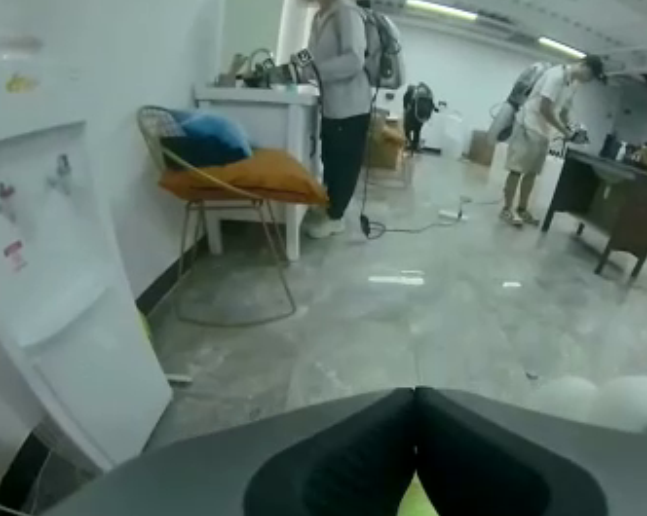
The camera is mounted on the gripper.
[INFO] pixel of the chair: (230, 182)
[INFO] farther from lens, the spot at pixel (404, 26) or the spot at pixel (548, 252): The spot at pixel (404, 26).
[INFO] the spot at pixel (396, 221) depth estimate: 7.0 ft.
